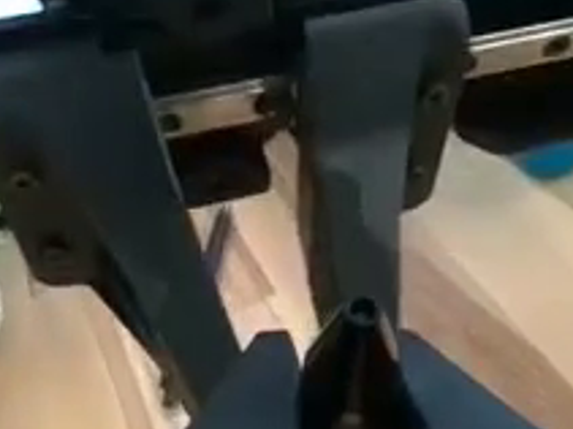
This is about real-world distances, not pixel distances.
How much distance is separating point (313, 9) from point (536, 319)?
11.66 inches

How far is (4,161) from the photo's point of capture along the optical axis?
0.16 meters

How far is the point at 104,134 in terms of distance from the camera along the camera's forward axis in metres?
0.15

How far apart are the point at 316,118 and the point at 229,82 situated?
0.02 m

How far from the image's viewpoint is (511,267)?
44.7 cm

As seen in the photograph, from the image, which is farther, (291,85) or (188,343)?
(291,85)

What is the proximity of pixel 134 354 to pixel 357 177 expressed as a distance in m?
0.35

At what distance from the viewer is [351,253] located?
0.15m

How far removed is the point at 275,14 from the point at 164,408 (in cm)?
32.3

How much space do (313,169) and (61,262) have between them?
0.05 metres

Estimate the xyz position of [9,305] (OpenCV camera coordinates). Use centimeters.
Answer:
(-17.4, 5.7, 54.8)

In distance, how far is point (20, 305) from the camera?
54.5 cm

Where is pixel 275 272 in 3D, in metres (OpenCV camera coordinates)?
(-0.006, 0.033, 0.495)

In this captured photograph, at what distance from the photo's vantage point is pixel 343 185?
15.1cm

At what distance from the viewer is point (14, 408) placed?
1.573ft

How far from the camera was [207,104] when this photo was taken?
0.538 ft

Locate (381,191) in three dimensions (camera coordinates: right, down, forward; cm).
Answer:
(1.6, -0.4, 15.1)

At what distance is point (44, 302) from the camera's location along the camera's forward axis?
0.54 meters
